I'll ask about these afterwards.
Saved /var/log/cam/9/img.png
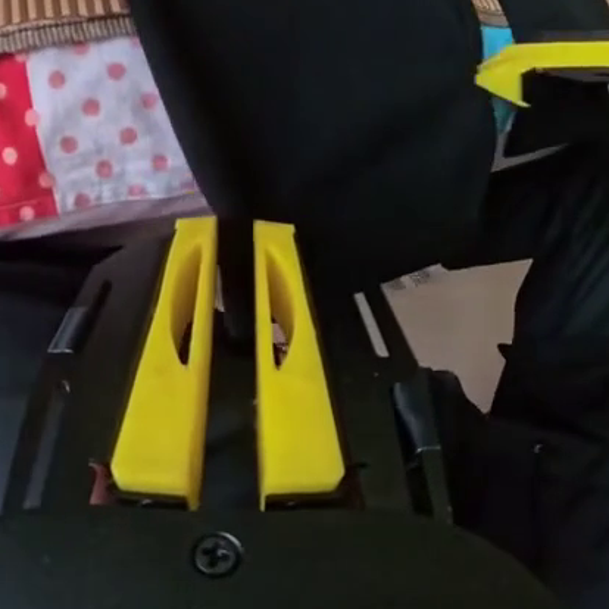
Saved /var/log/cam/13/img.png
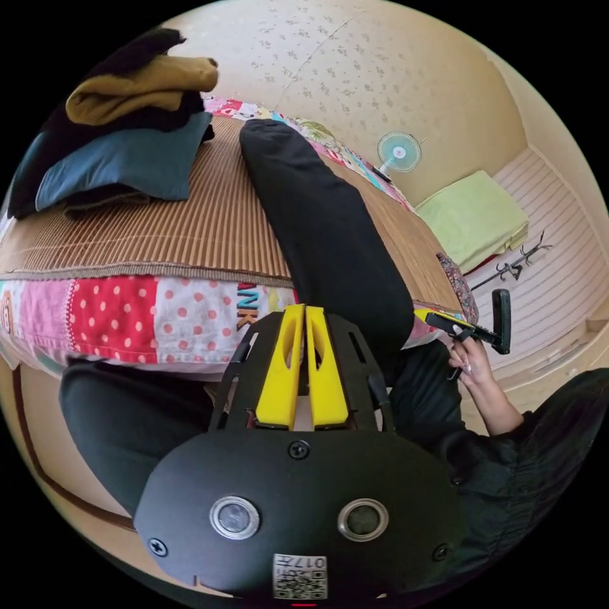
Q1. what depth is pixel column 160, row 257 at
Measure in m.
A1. Looks like 0.164 metres.

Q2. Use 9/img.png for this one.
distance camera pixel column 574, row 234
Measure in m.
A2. The depth is 0.541 metres.

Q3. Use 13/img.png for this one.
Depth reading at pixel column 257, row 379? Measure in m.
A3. It's 0.074 metres away.

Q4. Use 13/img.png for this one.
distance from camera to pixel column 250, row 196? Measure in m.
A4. About 0.297 metres from the camera.

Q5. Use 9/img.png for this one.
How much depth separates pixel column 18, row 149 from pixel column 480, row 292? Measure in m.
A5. Something like 1.026 metres.

